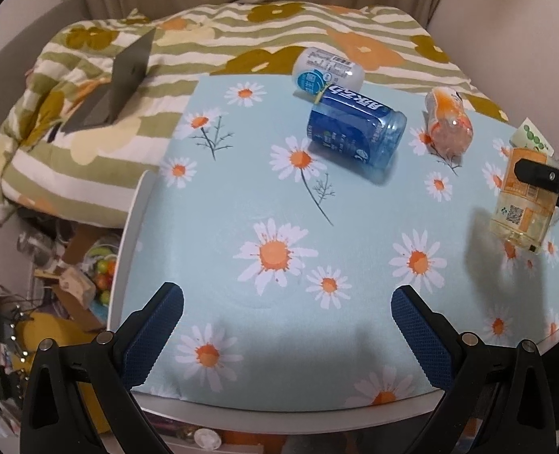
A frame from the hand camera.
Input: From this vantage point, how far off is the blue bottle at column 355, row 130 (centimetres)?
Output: 20.3 centimetres
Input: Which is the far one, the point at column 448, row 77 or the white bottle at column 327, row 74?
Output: the point at column 448, row 77
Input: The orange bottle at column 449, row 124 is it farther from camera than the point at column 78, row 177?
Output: no
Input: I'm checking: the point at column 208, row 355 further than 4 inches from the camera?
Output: yes
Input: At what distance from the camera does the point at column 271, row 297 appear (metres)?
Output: 0.192 metres
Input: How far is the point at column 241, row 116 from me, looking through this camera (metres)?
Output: 0.271 metres
